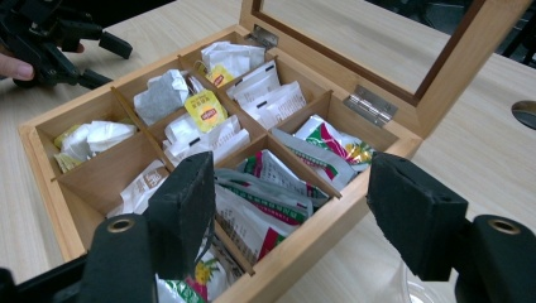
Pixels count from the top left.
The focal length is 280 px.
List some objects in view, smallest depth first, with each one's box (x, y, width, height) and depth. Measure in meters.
1. tea bag packet: [215, 168, 97, 58]; 0.169 m
2. tea bag packet: [215, 184, 83, 81]; 0.178 m
3. tea bag packet: [271, 128, 85, 63]; 0.192 m
4. tea bag packet: [236, 149, 93, 58]; 0.196 m
5. tea bag packet: [54, 153, 28, 20]; 0.212 m
6. tea bag packet: [107, 160, 62, 57]; 0.213 m
7. tea bag packet: [295, 115, 79, 58]; 0.223 m
8. wooden tea box: [20, 0, 510, 302]; 0.224 m
9. tea bag packet: [164, 116, 85, 49]; 0.229 m
10. yellow tea bag: [185, 90, 43, 43]; 0.233 m
11. tea bag packet: [134, 69, 56, 57]; 0.233 m
12. tea bag packet: [87, 121, 50, 33]; 0.236 m
13. tea bag packet: [243, 81, 63, 48]; 0.247 m
14. tea bag packet: [226, 61, 55, 45]; 0.259 m
15. yellow tea bag: [207, 64, 27, 23]; 0.270 m
16. tea bag packet: [201, 42, 64, 45]; 0.274 m

